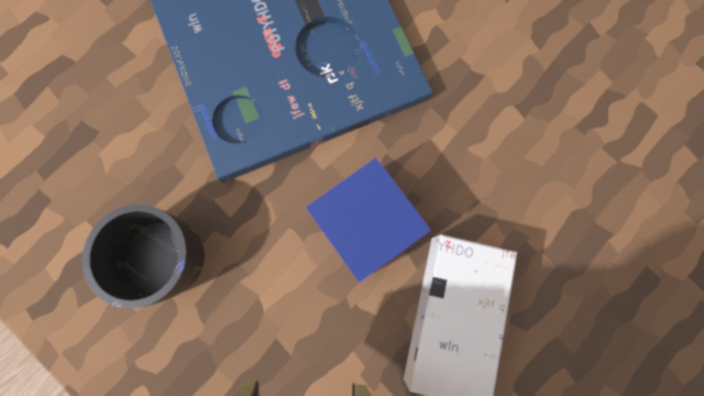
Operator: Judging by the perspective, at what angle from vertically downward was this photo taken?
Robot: 10 deg
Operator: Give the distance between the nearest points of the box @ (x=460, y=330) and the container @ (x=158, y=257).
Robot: 9cm
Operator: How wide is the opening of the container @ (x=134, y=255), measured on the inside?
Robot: 3cm
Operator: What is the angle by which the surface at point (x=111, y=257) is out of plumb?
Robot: 5 deg
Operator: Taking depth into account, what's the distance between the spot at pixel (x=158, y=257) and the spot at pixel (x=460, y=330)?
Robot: 12cm
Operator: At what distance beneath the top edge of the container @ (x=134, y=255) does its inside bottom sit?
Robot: 2cm
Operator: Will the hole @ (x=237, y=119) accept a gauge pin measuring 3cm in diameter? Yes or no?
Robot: no
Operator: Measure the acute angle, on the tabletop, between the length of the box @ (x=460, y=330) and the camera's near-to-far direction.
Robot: 12 deg
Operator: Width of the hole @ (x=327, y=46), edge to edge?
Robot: 3cm
